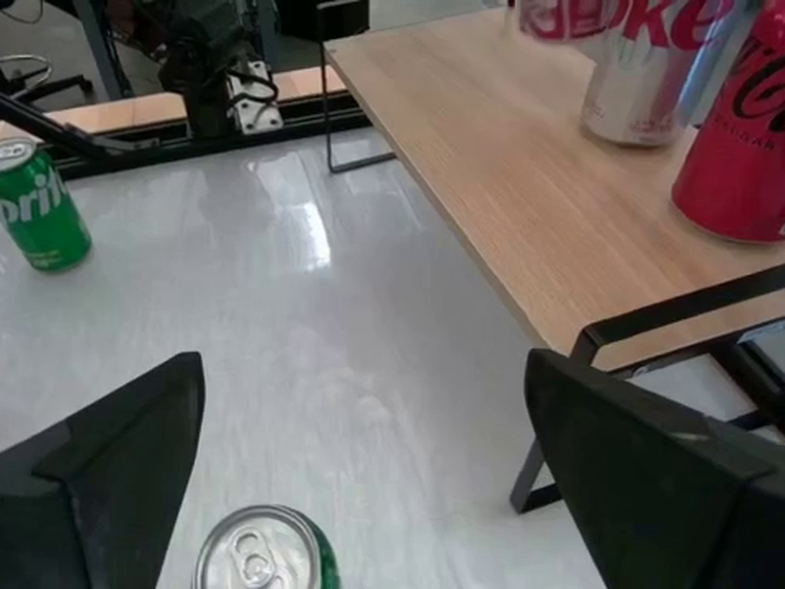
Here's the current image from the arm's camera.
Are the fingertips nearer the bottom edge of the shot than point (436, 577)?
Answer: No.
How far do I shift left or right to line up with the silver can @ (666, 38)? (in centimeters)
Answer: About 18.9 cm right.
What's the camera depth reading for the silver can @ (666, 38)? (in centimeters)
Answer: It's roughly 30.0 cm from the lens.
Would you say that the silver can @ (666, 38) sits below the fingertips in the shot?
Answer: No.
